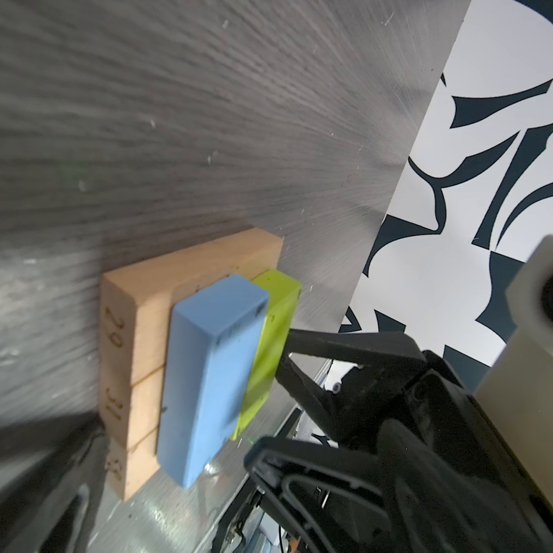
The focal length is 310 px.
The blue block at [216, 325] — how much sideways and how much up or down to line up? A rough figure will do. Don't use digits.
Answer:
zero centimetres to the left, then four centimetres up
